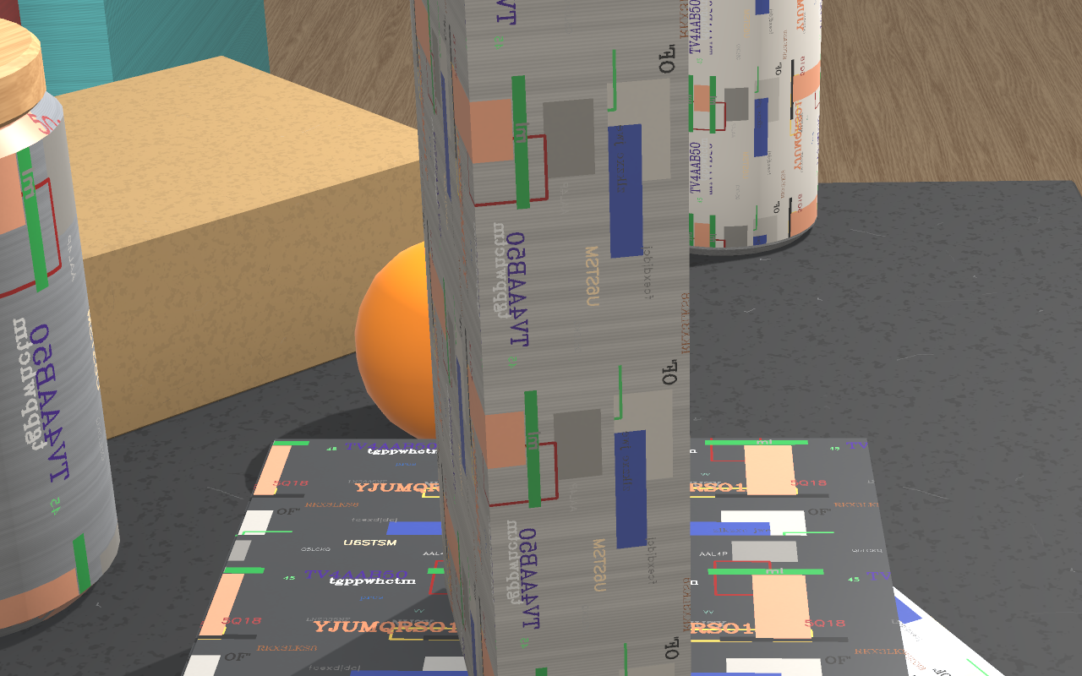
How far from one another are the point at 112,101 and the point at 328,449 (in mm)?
288

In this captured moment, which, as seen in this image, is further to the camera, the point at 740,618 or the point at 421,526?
the point at 421,526

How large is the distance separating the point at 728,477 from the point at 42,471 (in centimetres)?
17.9

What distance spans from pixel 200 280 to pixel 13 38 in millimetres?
148

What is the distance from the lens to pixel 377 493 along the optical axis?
520mm

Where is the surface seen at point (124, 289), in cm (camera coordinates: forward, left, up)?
(65.4, 13.0, 1.5)

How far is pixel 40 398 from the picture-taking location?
542 millimetres

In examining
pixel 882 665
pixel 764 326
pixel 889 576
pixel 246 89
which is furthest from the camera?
pixel 246 89

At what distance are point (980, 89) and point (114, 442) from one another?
247.6 cm

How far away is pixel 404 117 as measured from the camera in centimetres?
296.4

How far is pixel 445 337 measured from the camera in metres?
0.418

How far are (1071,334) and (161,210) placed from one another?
1.017 ft

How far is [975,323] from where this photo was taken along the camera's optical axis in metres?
0.729

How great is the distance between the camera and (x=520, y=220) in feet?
1.149

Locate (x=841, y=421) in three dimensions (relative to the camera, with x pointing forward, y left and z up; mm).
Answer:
(663, -95, -26)

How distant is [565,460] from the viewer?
0.370 meters

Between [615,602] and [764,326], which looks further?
[764,326]

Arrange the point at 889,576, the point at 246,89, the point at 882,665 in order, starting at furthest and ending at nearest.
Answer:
the point at 246,89, the point at 889,576, the point at 882,665

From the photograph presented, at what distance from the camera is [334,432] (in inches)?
26.30

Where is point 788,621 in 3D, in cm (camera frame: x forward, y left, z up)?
(46.0, -5.4, -6.2)

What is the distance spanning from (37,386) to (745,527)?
0.611ft

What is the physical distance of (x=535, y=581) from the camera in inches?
14.92

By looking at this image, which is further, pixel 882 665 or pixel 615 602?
pixel 882 665
